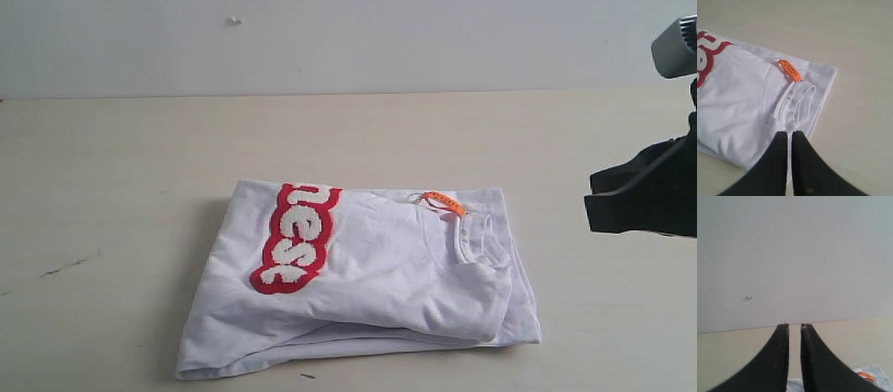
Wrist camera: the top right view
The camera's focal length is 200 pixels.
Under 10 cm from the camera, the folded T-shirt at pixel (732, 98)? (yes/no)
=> No.
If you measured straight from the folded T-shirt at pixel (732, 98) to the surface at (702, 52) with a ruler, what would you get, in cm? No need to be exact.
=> It's about 12 cm.
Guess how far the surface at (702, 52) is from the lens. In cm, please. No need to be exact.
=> The surface at (702, 52) sits about 37 cm away.
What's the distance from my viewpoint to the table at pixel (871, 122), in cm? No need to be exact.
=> 33 cm from the camera.
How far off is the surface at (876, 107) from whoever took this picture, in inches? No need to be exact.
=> That's 13 in.
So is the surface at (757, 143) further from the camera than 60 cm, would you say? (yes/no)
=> No.
